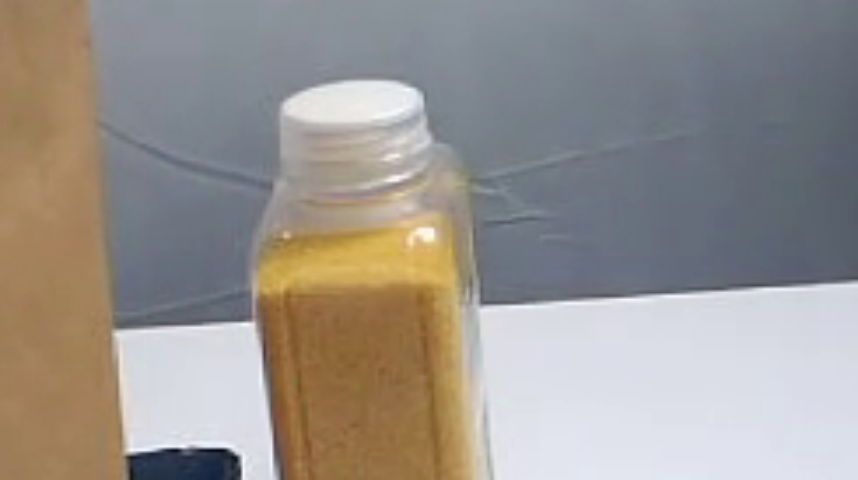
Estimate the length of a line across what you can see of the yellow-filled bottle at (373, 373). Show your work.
Real size ≈ 5.8 cm
Endpoints: (268, 383), (478, 364)
Size in pixels = √((478 - 268)² + (383 - 364)²) = 211 px
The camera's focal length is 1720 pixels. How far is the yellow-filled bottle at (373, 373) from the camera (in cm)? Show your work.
Distance from the camera = focal length × real size / size in pixels = 1720 × 5.8 / 211 = 47.3 cm
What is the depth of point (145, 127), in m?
0.98
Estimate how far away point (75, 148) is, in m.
0.39
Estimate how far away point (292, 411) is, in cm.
47.3
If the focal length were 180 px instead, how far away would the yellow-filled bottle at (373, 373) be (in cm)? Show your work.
Distance from the camera = focal length × real size / size in pixels = 180 × 5.8 / 211 = 4.9 cm
